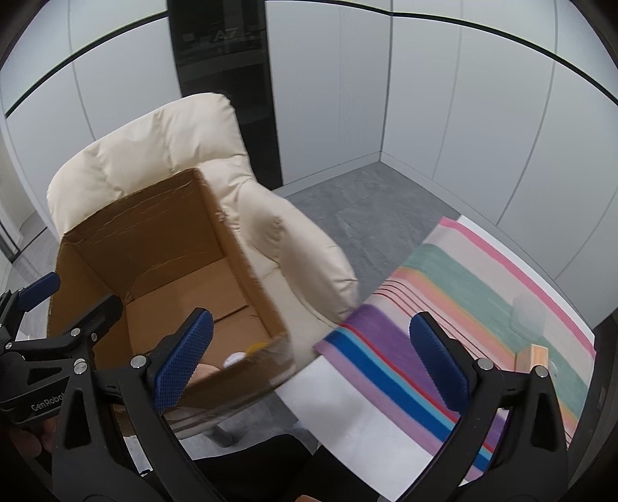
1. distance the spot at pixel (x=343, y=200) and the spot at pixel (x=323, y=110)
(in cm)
That's roughly 49.5 cm.
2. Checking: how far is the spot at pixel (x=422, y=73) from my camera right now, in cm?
Somewhere near 91.4 cm.
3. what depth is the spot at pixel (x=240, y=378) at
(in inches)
Maybe 6.8 in.
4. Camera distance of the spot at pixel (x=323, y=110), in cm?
The camera is 105.7 cm from the spot at pixel (x=323, y=110).
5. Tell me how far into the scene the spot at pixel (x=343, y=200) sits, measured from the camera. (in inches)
Roughly 49.5 in.
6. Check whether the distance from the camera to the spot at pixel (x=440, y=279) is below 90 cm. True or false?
true
